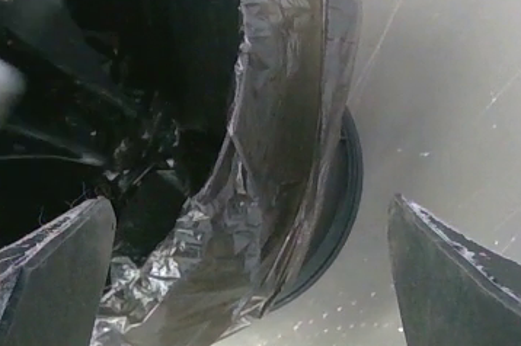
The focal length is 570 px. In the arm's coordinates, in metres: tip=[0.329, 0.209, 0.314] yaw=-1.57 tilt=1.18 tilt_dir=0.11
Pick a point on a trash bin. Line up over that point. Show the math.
Trash bin: at (242, 188)
Spot straight below the gripper: (360, 271)
Error right in the image ≈ -0.020 m
Error up in the image ≈ 0.018 m
Image right, in the arm's axes = (cos(yaw), sin(yaw)) = (cos(-1.57), sin(-1.57)) = (0.001, -1.000)
Image up, in the arm's axes = (-sin(yaw), cos(yaw)) = (1.000, 0.001)
Move = error right × image right + error up × image up = -0.020 × (0.001, -1.000) + 0.018 × (1.000, 0.001) = (0.018, 0.020) m
Goal = tip + move = (0.329, 0.209) + (0.018, 0.020) = (0.347, 0.229) m
Length of the move = √(0.018² + 0.020²) = 0.027 m
Lined up before moving (within 0.02 m)? 0.027 ≥ 0.02, so no
